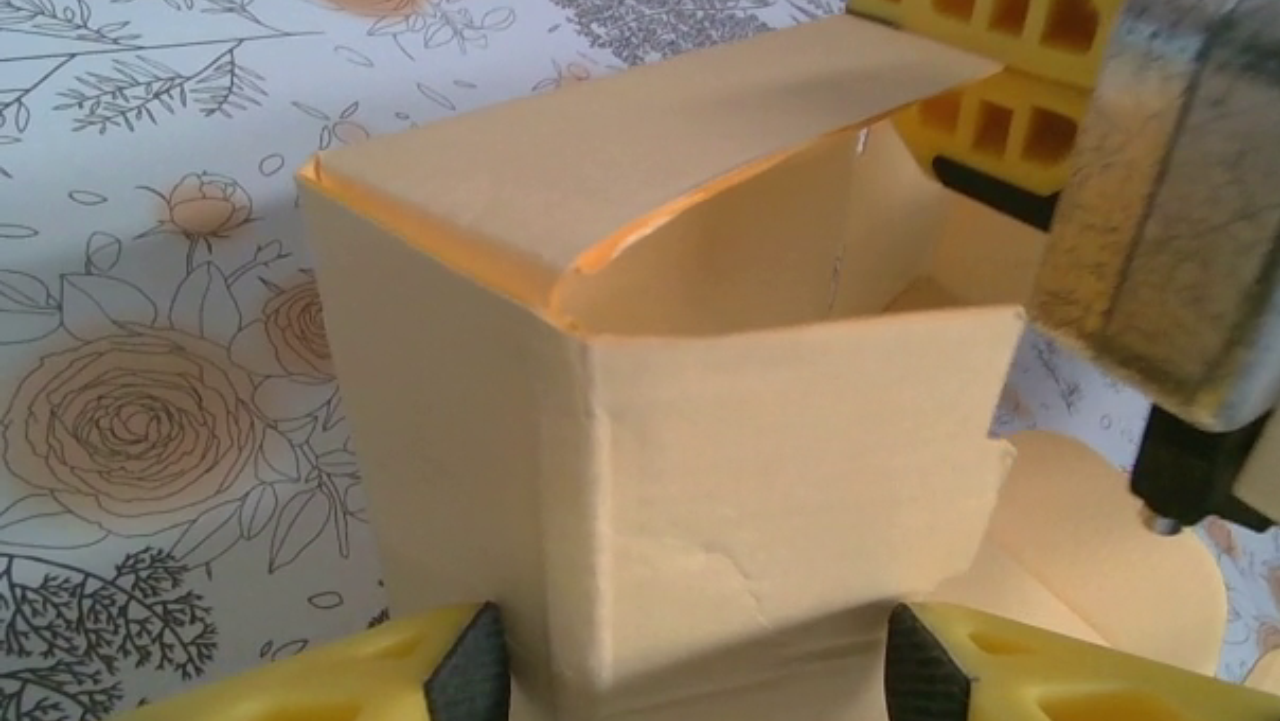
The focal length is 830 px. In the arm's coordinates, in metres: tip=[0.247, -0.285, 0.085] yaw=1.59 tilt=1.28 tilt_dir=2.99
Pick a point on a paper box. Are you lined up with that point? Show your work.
Paper box: at (558, 378)
Spot straight below the gripper: (701, 640)
Error right in the picture ~ -0.029 m
Error up in the picture ~ 0.005 m
Picture right, in the arm's axes = (cos(yaw), sin(yaw)) = (cos(1.59), sin(1.59)) = (-0.019, 1.000)
Picture up, in the arm's axes = (-sin(yaw), cos(yaw)) = (-1.000, -0.019)
Move = error right * picture right + error up * picture up = -0.029 * (-0.019, 1.000) + 0.005 * (-1.000, -0.019) = (-0.004, -0.029) m
New position = tip + move = (0.247, -0.285) + (-0.004, -0.029) = (0.243, -0.314) m
Length of the move = sqrt((-0.004)**2 + (-0.029)**2) = 0.029 m
Lined up (within 0.02 m)? 0.029 >= 0.02, so no
